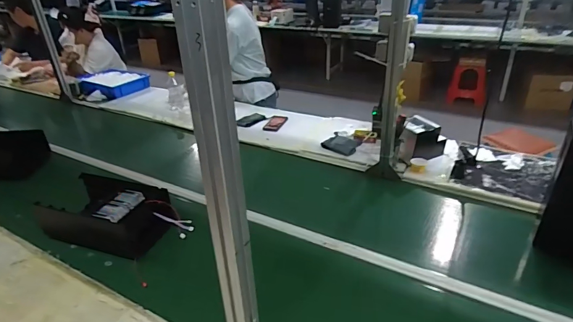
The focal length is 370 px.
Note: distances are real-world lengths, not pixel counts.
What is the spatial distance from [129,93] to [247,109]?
0.937 meters

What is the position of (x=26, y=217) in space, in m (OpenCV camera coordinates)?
(-0.890, 0.194, 1.282)

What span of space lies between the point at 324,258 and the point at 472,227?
1.875 ft

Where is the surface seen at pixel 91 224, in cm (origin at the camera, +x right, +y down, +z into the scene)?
(-57.1, 18.5, 109.2)

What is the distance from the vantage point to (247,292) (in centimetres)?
61.3

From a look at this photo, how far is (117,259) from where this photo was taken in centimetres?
108.9

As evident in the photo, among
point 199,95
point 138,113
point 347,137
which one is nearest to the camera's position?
point 199,95

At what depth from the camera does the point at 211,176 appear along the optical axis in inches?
19.43

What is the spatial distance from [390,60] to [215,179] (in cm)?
88.3

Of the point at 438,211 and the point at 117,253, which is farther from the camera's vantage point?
the point at 438,211

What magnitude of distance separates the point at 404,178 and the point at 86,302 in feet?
3.525

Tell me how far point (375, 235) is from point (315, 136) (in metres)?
0.542

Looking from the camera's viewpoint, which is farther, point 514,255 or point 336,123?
point 336,123

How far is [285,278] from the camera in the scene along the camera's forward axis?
101.5 cm

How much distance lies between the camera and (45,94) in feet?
7.980

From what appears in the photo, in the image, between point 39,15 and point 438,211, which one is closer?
point 438,211

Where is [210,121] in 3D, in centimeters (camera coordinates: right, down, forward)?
(-9.1, -4.7, 45.2)

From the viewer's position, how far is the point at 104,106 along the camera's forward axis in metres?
2.219

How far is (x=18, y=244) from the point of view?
116.4cm

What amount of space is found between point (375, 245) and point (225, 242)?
2.975 ft

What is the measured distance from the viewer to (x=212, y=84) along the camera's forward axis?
431 millimetres

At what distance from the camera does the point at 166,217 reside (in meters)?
1.189

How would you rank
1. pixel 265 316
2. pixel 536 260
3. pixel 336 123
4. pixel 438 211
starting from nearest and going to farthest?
1. pixel 265 316
2. pixel 536 260
3. pixel 438 211
4. pixel 336 123
